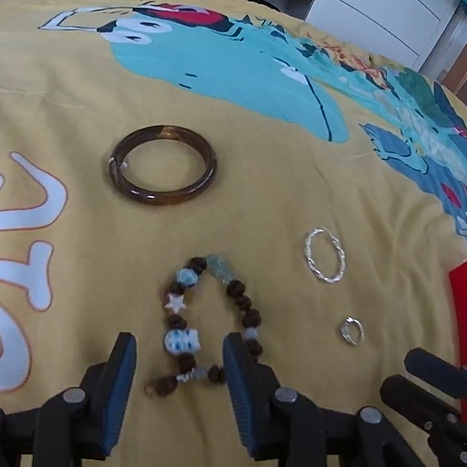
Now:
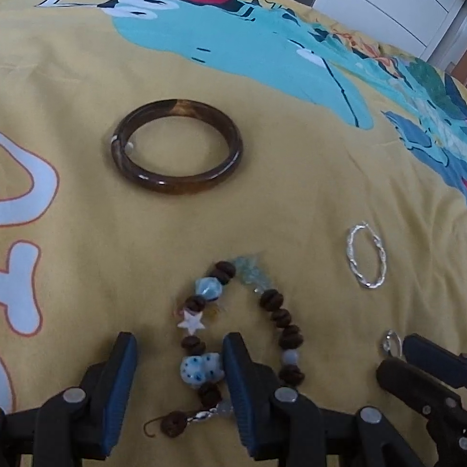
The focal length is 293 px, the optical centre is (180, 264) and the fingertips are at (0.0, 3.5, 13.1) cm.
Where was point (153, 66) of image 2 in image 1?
[146, 93]
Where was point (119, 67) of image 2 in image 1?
[116, 94]
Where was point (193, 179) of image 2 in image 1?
[175, 193]
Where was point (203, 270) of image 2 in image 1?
[182, 264]
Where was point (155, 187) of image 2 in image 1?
[144, 200]
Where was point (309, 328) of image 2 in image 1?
[267, 311]
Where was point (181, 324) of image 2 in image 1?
[167, 305]
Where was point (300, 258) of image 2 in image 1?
[261, 256]
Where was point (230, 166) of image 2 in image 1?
[206, 182]
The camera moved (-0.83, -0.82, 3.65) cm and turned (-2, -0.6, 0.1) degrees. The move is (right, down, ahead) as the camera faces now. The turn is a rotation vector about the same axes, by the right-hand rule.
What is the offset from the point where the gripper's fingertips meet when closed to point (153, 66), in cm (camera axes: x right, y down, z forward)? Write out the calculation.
Match in image 1: (146, 93)
Lens distortion: too large to triangulate
Depth ≈ 19.2 cm
Right of the camera ≈ -2.1 cm
Down from the camera ≈ -15.7 cm
From the fingertips = (right, down, depth) - fingertips = (-2.1, -15.7, 19.2) - (0.0, 3.5, 13.1) = (-2.1, -19.2, 6.1) cm
Is that point where the fingertips would close? no
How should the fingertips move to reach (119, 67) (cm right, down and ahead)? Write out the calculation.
Match in image 1: (116, 94)
Lens distortion: too large to triangulate
Depth ≈ 18.3 cm
Right of the camera ≈ -4.6 cm
Down from the camera ≈ -15.0 cm
From the fingertips = (right, down, depth) - fingertips = (-4.6, -15.0, 18.3) - (0.0, 3.5, 13.1) = (-4.6, -18.5, 5.2) cm
Is that point where the fingertips would close? no
